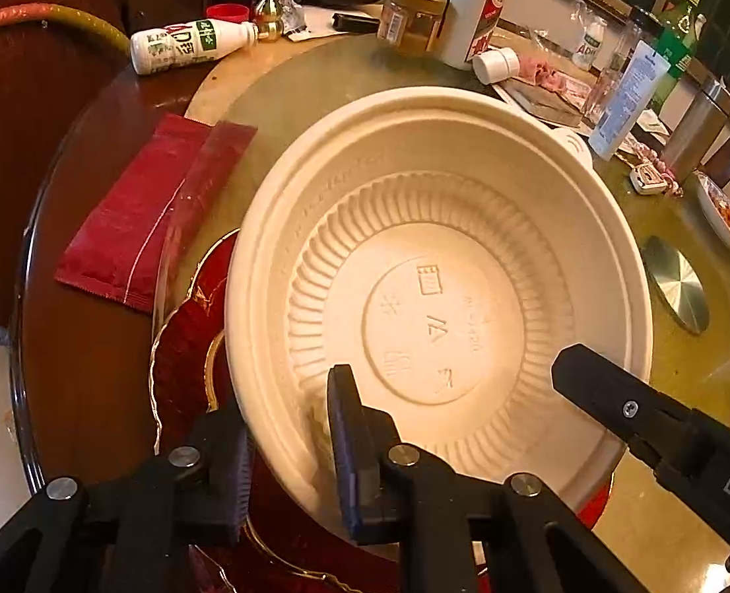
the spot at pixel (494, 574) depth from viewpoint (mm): 63
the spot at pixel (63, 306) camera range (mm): 200
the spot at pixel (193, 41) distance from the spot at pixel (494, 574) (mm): 459
